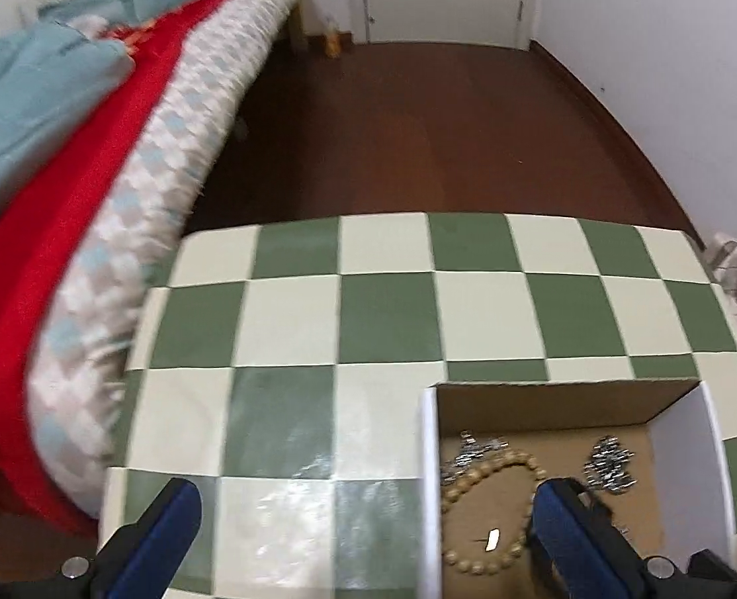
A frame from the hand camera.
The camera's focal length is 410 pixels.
Input: Could you estimate how far pixel column 188, row 446 is from the camera in m? No need to be exact.
Output: The range from the camera to pixel column 188, row 446 is 0.25 m.
Input: Could you estimate how far pixel column 121, row 208 is from the camera in m? No need to be exact.
Output: The range from the camera to pixel column 121, row 208 is 0.39 m.
Input: Could you estimate how far pixel column 493, row 389 is from the camera in m? No need to be exact.
Output: The range from the camera to pixel column 493, row 389 is 0.19 m.
Input: Could you estimate how far pixel column 325, row 549 is from the camera in m? No need to be exact.
Output: The range from the camera to pixel column 325, row 549 is 0.21 m.
Input: Could you estimate how far pixel column 211, row 182 is from the camera in m? No need to be exact.
Output: The range from the camera to pixel column 211, row 182 is 1.15 m.
Input: Could you estimate how far pixel column 531, row 574 is from the camera in m? No need to be exact.
Output: The range from the camera to pixel column 531, row 574 is 0.19 m.
